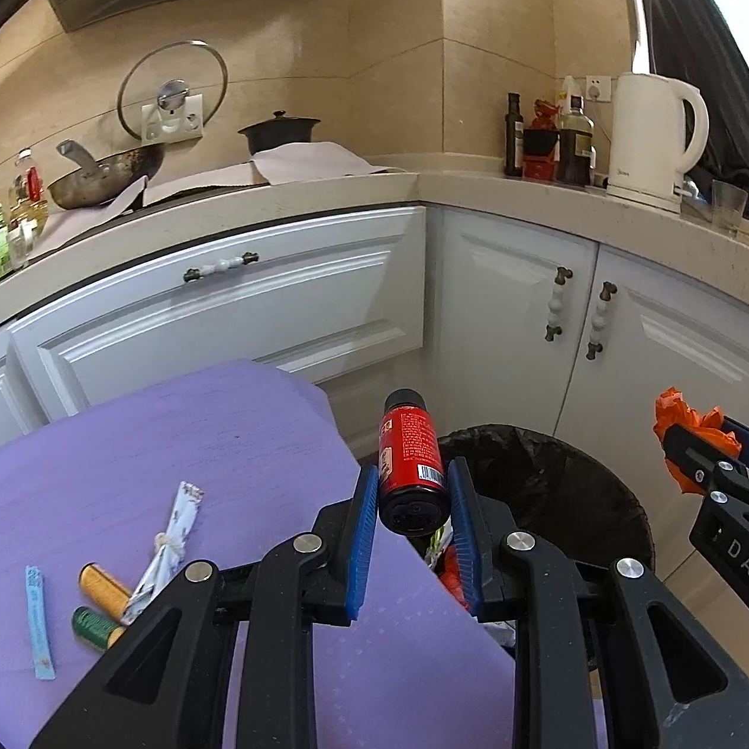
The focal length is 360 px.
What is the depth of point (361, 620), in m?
0.153
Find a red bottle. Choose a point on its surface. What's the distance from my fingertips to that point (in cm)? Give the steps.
Where the fingertips would meet: pixel (411, 478), depth ~ 13.1 cm
Red bottle: pixel (412, 492), depth ~ 10.6 cm
Ahead = object depth - fingertip depth = 10.6 - 13.1 = -2.5 cm
Right of the fingertips ~ 0.0 cm
Down from the fingertips ~ -0.2 cm
Straight-line distance = sqrt(ahead**2 + right**2 + down**2) = sqrt((-2.5)**2 + 0.0**2 + (-0.2)**2) = 2.5 cm
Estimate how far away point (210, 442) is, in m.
0.259
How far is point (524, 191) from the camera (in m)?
0.454
